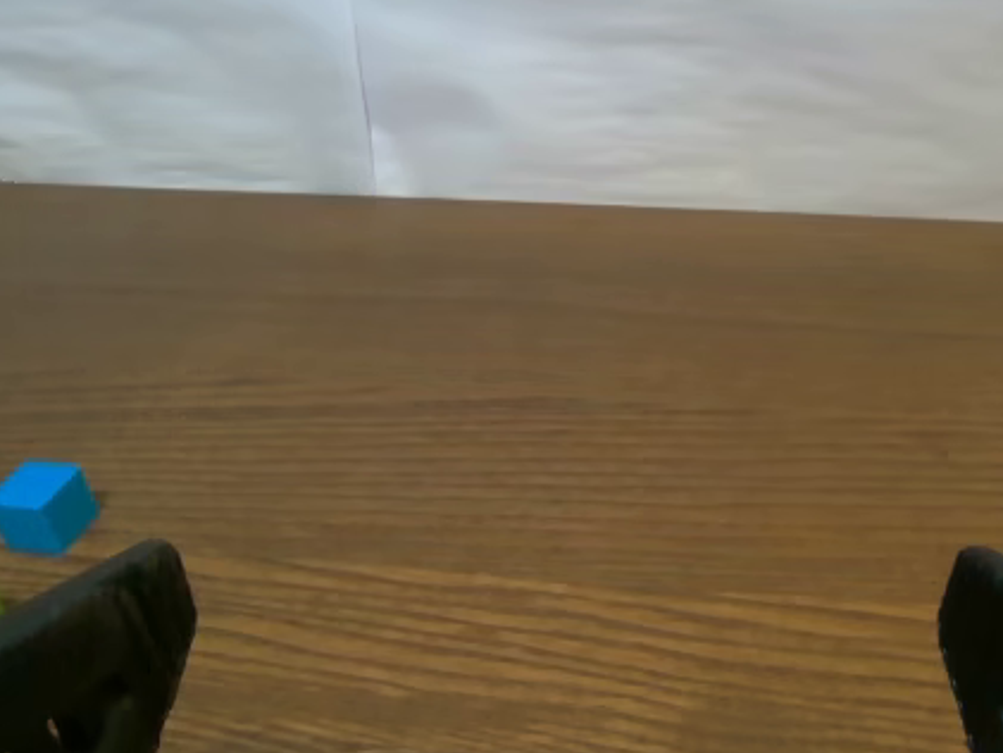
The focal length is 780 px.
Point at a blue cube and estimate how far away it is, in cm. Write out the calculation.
Position in the image: (39, 506)
Endpoints: (7, 543), (79, 470)
Size in pixels = √((79 − 7)² + (543 − 470)²) = 103 px
Actual size ≈ 4.0 cm
Depth = focal length × actual size ÷ size in pixels = 780 × 4.0 ÷ 103 = 30.3 cm
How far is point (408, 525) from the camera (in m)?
0.341
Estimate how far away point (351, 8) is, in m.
0.577
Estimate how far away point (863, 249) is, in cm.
57.0
